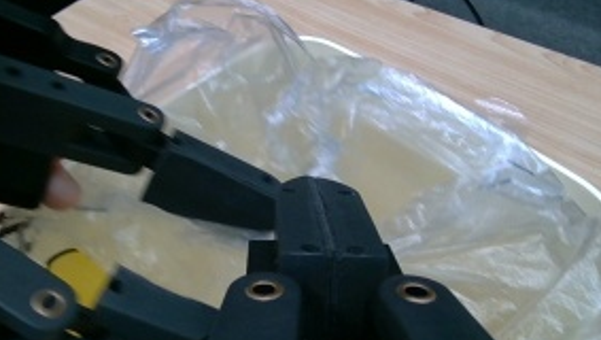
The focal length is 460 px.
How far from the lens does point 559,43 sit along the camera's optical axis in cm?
138.2

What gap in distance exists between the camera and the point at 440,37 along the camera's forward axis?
428mm

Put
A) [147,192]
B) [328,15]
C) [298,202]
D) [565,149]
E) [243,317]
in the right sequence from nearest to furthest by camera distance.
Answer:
[243,317] < [298,202] < [147,192] < [565,149] < [328,15]

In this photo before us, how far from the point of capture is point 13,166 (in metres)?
0.125

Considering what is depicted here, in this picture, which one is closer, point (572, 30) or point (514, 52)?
point (514, 52)

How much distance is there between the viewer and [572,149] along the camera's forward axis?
0.338m

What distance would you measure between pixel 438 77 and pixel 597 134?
0.123m

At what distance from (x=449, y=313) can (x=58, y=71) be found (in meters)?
0.116

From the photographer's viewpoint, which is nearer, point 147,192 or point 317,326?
point 317,326

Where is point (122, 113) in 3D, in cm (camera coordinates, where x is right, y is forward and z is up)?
(-4.6, 11.8, 1.5)

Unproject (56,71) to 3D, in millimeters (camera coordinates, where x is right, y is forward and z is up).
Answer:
(-67, 124, 27)

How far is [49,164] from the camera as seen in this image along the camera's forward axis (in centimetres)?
12.8

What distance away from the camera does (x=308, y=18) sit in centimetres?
46.1

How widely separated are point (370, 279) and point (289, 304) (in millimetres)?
19

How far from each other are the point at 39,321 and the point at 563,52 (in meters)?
1.555

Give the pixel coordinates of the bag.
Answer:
(419, 143)

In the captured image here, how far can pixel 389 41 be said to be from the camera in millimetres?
429

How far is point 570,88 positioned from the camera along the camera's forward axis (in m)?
0.377
